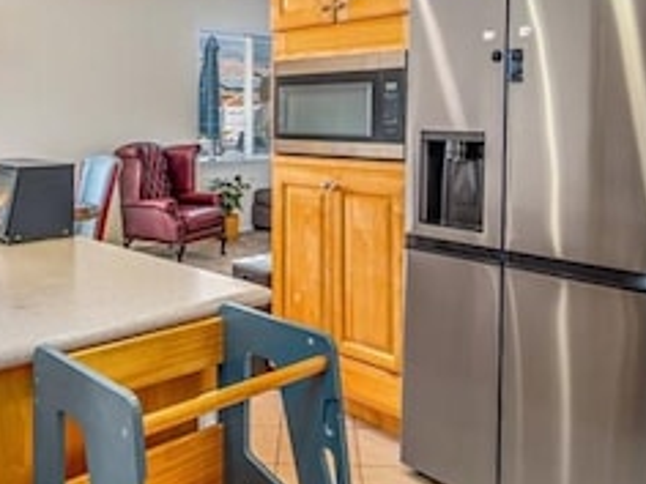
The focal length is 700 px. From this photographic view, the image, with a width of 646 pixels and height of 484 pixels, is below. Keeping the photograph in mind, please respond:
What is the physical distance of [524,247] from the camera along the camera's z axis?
6.92 feet

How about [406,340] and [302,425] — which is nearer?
[302,425]

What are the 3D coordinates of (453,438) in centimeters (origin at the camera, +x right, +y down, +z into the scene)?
(41, 61, 239)

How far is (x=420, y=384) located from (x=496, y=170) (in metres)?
0.78

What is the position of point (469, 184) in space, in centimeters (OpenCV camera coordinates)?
(46, -20, 228)

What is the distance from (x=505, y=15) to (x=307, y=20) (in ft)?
3.30

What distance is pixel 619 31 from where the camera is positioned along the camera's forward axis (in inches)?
71.9

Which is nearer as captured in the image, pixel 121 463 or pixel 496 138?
pixel 121 463

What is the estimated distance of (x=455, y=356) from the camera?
2.34 meters

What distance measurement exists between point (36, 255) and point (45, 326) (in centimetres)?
65

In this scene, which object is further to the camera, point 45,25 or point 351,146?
point 45,25

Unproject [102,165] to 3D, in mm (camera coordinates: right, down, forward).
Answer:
(-1457, -524, 4504)

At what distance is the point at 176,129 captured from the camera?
22.1 feet

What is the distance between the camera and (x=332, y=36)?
9.12 feet

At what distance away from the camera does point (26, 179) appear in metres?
1.87

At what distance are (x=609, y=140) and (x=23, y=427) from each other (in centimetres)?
156

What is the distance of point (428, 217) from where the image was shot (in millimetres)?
2384

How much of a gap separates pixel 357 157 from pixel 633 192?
1.08 metres

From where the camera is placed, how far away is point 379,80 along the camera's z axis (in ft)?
8.47

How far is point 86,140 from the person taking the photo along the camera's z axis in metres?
6.02

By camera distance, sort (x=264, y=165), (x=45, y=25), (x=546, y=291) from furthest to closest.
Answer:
(x=264, y=165)
(x=45, y=25)
(x=546, y=291)

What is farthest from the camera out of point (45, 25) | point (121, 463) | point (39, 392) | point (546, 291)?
point (45, 25)

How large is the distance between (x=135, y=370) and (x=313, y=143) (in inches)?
70.5
